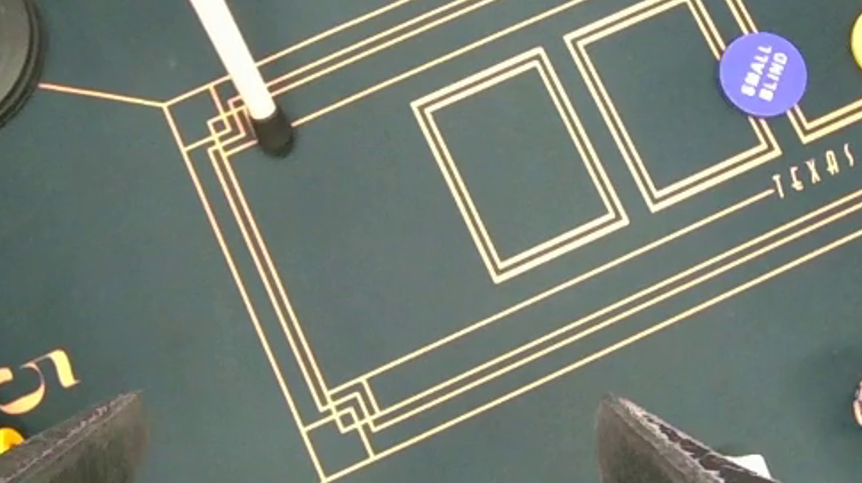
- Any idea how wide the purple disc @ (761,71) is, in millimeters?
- Roughly 46 millimeters.
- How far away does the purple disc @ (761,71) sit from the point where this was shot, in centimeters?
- Roughly 41.1 centimeters.
